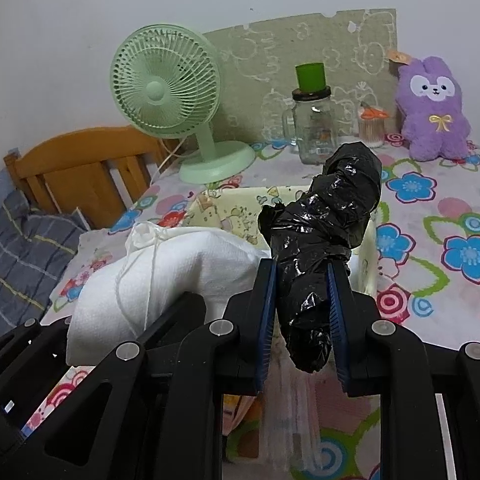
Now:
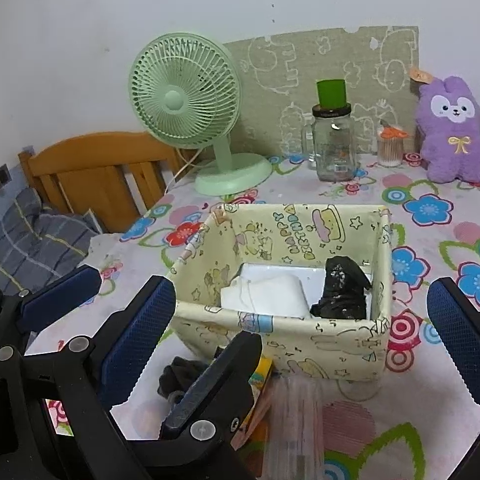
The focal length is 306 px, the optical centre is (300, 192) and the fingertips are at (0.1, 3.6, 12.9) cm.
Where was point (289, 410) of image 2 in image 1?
[282, 388]
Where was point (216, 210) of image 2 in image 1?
[200, 197]
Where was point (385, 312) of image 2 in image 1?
[370, 287]
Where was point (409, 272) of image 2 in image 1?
[395, 248]
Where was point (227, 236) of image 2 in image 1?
[212, 222]
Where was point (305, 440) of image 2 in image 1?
[299, 418]
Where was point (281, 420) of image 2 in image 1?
[275, 398]
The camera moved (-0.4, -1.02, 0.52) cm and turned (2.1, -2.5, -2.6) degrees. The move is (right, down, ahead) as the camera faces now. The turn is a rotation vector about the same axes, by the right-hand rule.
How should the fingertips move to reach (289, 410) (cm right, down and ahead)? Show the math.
Match in image 1: (282, 388)
Lens distortion: too large to triangulate
Estimated depth ≈ 20.4 cm
Right of the camera ≈ -0.9 cm
Down from the camera ≈ 17.9 cm
Offset = (right, down, depth) − fingertips = (-0.9, 17.9, 20.4) − (0.1, 3.6, 12.9) = (-1.0, 14.3, 7.5) cm
If I closed now, would that point be between the fingertips? no
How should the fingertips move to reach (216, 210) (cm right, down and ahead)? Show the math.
Match in image 1: (200, 197)
Lens distortion: small
Without the rotation = (200, 197) rotated by (-2.1, 2.5, 2.6) degrees = (214, 204)
Disparity in y = 204 − 210 = -6 px, too small to triangulate
Estimated depth ≈ 34.3 cm
Right of the camera ≈ -9.7 cm
Down from the camera ≈ 2.1 cm
Offset = (right, down, depth) − fingertips = (-9.7, 2.1, 34.3) − (0.1, 3.6, 12.9) = (-9.8, -1.5, 21.4) cm
If I closed now, would that point be between the fingertips? no
